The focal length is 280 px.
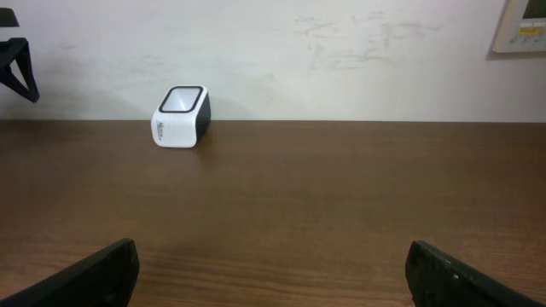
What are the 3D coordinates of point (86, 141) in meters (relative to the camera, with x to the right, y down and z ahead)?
(-0.386, -0.022, 0.577)

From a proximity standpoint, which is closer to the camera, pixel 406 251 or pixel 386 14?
pixel 406 251

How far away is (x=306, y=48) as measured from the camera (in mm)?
550

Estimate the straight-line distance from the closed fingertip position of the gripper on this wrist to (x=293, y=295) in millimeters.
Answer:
195

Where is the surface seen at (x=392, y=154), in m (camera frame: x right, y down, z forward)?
(0.210, 0.004, 0.476)

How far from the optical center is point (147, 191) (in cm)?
41.5

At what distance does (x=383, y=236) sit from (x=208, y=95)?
46.8cm

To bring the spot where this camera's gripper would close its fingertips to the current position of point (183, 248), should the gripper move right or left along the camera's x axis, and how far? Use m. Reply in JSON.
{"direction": "left", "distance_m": 0.099}

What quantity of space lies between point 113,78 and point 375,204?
2.027ft

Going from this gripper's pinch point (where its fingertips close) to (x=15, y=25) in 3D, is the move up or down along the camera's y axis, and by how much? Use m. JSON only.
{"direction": "up", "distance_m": 0.213}

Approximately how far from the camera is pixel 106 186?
1.415 feet

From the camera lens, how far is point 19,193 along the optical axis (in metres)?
0.425

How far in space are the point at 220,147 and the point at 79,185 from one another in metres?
0.235

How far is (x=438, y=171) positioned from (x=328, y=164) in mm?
167

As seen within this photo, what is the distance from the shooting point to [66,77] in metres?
0.650

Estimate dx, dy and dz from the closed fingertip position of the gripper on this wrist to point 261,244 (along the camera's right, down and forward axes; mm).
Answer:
(-10, 70, 222)

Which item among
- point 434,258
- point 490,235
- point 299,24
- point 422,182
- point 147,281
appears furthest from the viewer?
point 299,24

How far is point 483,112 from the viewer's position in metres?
0.565

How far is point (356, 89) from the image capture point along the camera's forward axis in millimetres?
575

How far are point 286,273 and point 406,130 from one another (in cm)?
41.4

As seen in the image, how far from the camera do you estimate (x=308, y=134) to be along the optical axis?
1.842 feet

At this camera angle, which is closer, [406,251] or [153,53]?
[406,251]

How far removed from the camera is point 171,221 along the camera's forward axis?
35.7cm

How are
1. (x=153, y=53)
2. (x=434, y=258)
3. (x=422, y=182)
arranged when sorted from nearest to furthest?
1. (x=434, y=258)
2. (x=422, y=182)
3. (x=153, y=53)

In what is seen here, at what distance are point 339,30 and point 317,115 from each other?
178 mm

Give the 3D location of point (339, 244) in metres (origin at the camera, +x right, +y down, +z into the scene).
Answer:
(0.077, 0.103, 0.312)

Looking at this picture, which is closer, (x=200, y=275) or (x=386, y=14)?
(x=200, y=275)
